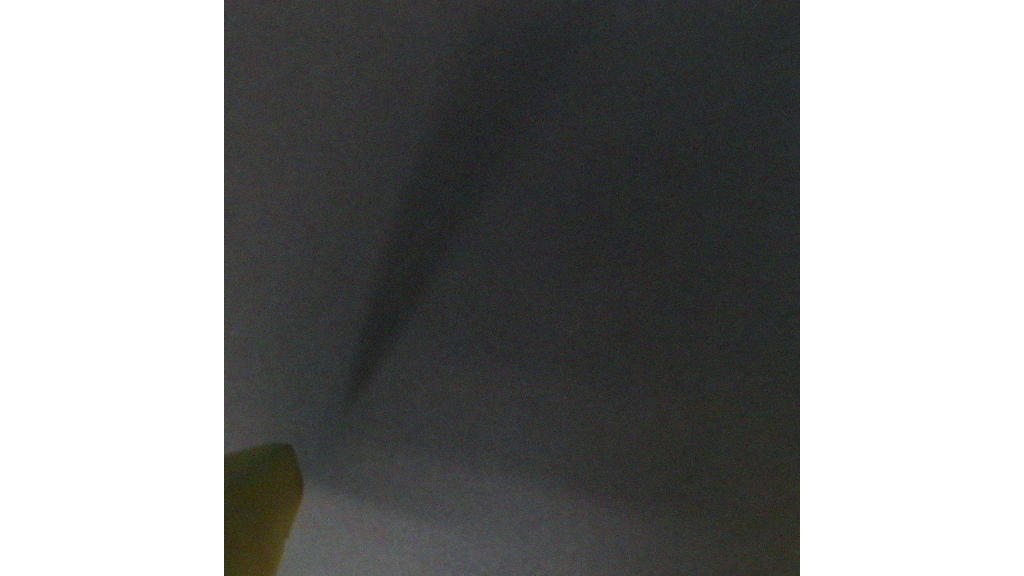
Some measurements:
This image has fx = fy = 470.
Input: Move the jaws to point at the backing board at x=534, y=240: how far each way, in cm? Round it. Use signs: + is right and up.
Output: (0, 4)
